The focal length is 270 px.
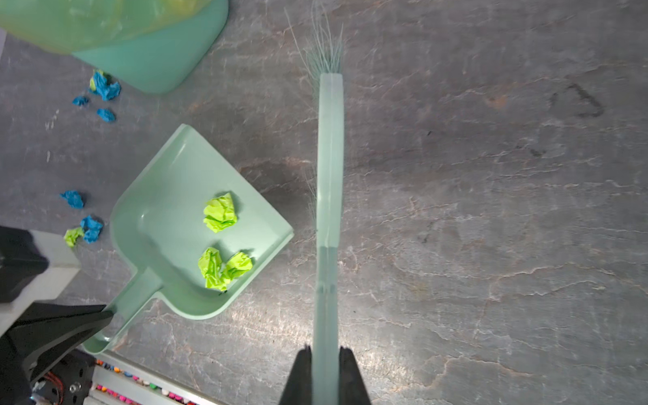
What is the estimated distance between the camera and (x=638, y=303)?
25.9 centimetres

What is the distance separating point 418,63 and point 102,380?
22.79 inches

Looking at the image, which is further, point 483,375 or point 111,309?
point 483,375

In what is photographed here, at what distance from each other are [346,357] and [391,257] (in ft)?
0.77

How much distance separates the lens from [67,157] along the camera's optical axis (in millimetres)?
428

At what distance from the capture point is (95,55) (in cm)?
29.5

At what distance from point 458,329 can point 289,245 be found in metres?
0.21

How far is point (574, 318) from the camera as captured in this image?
0.27 m

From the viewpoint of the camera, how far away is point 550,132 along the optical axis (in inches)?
11.38

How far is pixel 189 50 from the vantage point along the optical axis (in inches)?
14.31

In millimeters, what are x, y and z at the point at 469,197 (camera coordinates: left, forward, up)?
(-159, 299, 5)

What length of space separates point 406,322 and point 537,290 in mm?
134

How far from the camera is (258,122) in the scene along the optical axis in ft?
1.19

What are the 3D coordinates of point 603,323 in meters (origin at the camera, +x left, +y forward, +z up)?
(-0.271, 0.263, -0.111)

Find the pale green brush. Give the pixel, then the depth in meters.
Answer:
[329,165], 0.103 meters

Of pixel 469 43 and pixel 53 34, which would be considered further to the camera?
pixel 469 43

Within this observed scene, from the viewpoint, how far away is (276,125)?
0.36m

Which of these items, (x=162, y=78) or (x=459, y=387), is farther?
(x=162, y=78)
